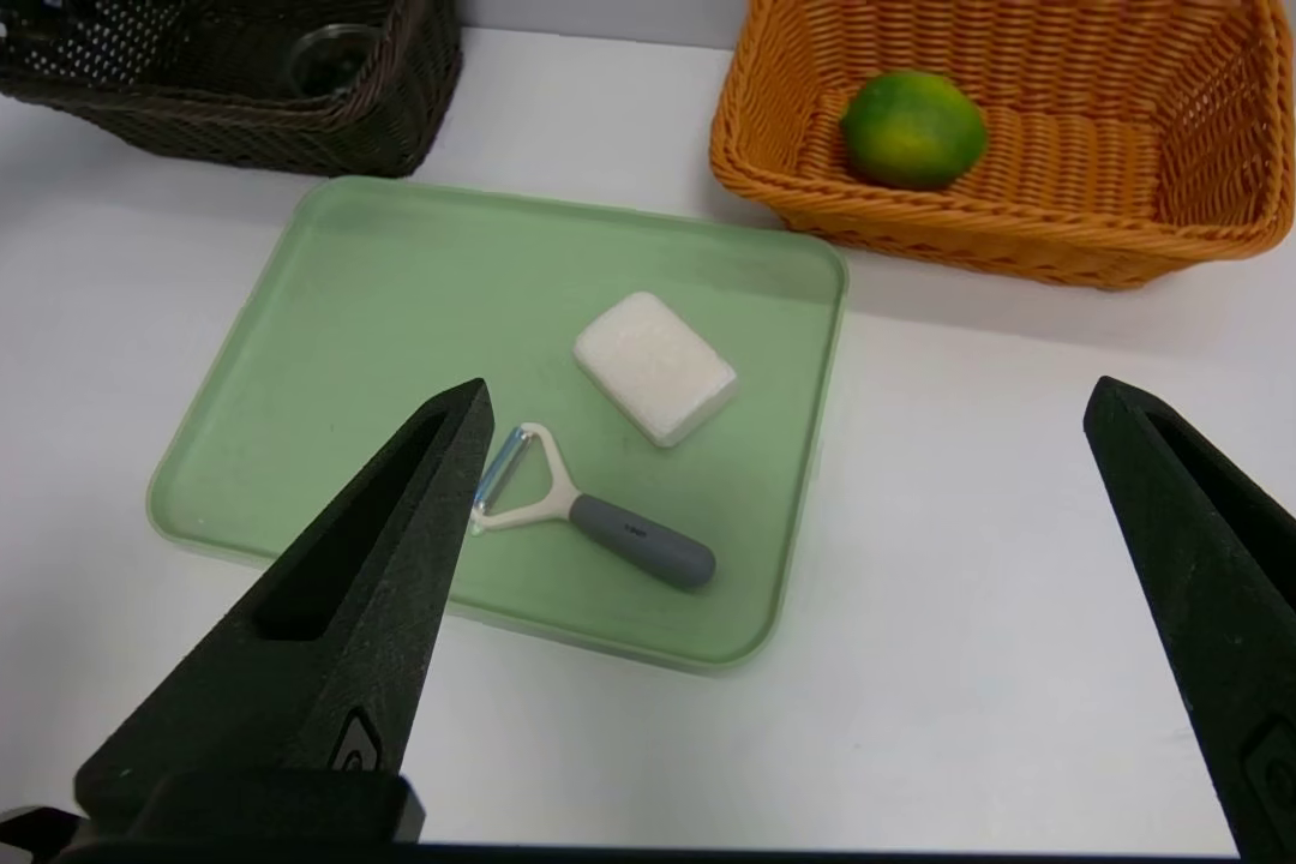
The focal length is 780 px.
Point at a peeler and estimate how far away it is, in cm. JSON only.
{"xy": [592, 515], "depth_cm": 41.9}
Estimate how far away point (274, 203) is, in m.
0.557
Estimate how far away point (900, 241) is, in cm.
46.4
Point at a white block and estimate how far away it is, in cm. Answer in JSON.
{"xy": [655, 365], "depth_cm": 44.2}
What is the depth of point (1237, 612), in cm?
8.2
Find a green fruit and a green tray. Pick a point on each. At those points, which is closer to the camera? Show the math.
Green fruit: at (913, 127), depth ≈ 43.7 cm
Green tray: at (342, 337), depth ≈ 50.1 cm
Depths: 43.7 < 50.1
Answer: green fruit
